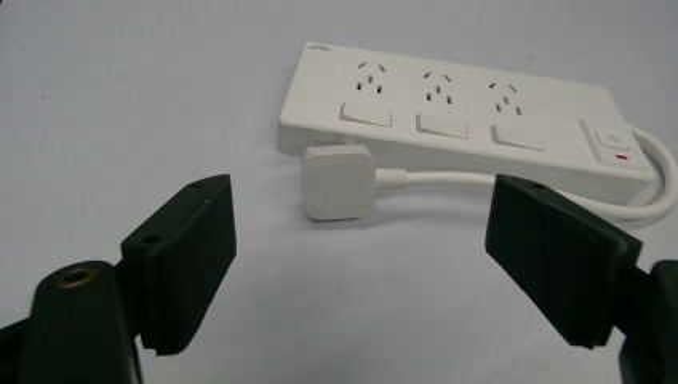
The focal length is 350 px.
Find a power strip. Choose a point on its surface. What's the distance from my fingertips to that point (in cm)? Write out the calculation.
Where the fingertips would meet: at (370, 198), depth: about 11.2 cm
Power strip: at (442, 116), depth: about 20.8 cm
Ahead = object depth - fingertip depth = 20.8 - 11.2 = 9.6 cm
Right of the fingertips: about 5.2 cm
Down from the fingertips: about -4.8 cm
Straight-line distance = sqrt(ahead^2 + right^2 + down^2) = sqrt(9.6^2 + 5.2^2 + (-4.8)^2) = 11.9 cm
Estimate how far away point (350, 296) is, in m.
0.16
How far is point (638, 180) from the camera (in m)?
0.19
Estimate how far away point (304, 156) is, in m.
0.17
